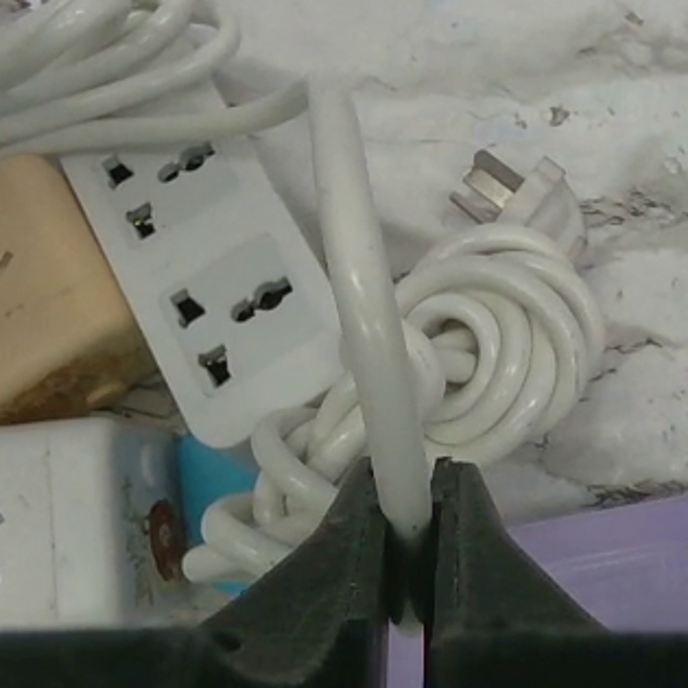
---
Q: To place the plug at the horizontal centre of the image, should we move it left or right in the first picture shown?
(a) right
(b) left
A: b
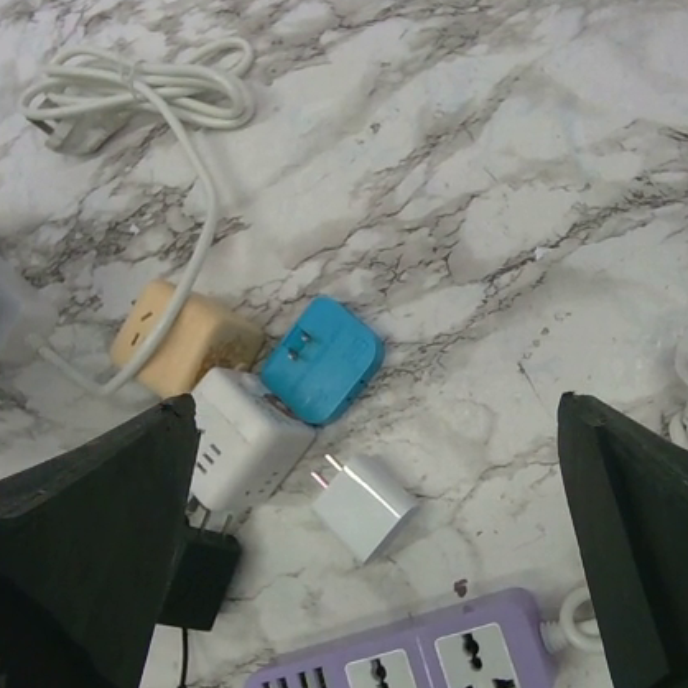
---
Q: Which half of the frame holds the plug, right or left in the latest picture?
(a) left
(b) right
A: a
